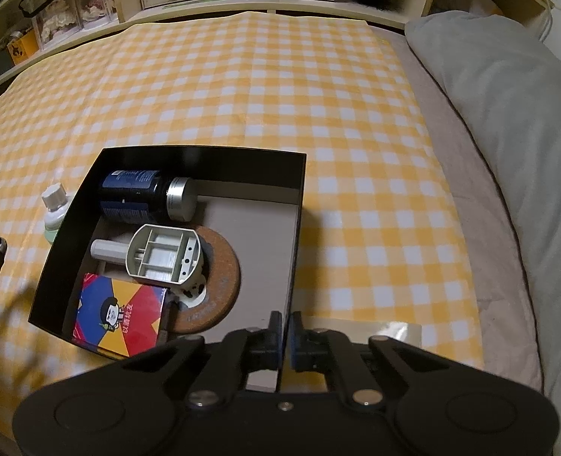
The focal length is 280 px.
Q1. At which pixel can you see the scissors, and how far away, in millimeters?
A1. Not in the image

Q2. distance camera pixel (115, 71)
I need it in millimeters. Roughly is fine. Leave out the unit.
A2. 372

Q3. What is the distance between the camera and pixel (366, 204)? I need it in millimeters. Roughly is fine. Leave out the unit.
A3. 267

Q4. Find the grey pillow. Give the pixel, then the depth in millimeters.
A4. (507, 111), 258 millimetres

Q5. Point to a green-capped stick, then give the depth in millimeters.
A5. Not in this picture

